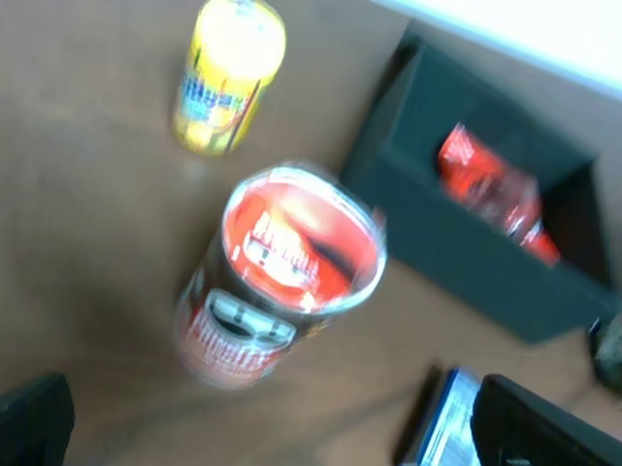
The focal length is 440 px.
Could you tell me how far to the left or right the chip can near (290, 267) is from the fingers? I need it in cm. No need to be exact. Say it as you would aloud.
One centimetre right
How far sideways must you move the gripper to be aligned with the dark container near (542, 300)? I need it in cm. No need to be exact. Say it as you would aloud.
Nineteen centimetres right
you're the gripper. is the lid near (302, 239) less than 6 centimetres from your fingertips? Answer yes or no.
No
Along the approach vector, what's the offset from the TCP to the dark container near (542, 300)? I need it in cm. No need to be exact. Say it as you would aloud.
Nineteen centimetres
